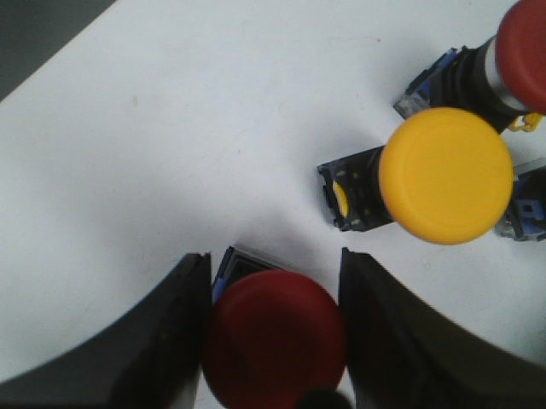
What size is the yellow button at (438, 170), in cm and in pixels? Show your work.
Real size ≈ 3.8 cm
Edges: (390, 138), (502, 213)
Size in pixels = √((502 - 390)² + (213 - 138)²) = 135 px
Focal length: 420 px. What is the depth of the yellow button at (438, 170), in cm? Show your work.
Depth = focal length × real size / size in pixels = 420 × 3.8 / 135 = 11.8 cm
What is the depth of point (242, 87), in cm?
18.7
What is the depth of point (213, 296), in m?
0.158
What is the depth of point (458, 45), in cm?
20.2
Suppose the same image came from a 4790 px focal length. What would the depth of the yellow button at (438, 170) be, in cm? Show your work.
Depth = focal length × real size / size in pixels = 4790 × 3.8 / 135 = 134.8 cm
